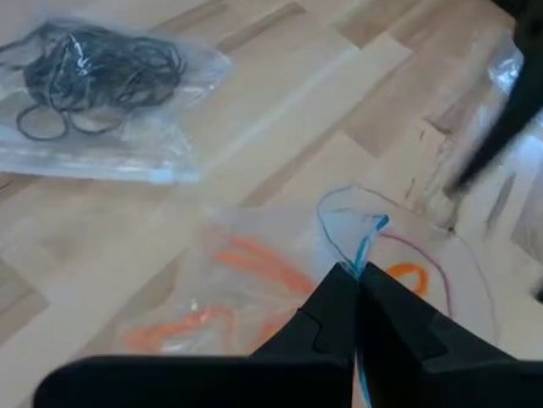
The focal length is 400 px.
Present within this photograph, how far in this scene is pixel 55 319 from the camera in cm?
22.3

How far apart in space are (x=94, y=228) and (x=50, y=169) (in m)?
0.048

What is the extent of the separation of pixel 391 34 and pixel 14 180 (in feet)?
1.249

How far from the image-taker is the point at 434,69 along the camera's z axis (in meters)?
0.420

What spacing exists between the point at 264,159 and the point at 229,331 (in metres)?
0.131

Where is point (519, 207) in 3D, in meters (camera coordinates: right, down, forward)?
(0.231, 0.003, 0.349)

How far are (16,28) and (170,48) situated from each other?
0.109m

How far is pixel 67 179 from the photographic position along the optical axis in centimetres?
26.3

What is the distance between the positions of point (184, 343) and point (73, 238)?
0.091 metres

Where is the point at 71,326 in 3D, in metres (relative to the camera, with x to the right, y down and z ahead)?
(-0.108, 0.067, 0.222)

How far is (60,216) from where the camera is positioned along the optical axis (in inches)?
9.87

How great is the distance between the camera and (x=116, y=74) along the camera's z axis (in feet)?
0.982

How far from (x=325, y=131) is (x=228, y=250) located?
0.140 meters

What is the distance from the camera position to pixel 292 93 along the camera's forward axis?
34.9 cm

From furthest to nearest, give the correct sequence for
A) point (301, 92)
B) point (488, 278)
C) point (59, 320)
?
point (301, 92)
point (488, 278)
point (59, 320)

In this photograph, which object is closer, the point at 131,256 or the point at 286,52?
the point at 131,256

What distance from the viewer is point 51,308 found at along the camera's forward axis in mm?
225

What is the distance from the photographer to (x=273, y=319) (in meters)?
0.249

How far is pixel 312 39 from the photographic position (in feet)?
1.287

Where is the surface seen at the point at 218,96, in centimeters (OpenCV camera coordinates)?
(-4.2, -8.7, 32.8)

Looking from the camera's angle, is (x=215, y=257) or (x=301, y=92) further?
(x=301, y=92)

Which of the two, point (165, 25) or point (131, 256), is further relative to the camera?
point (165, 25)

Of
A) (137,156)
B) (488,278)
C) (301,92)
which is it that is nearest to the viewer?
(137,156)
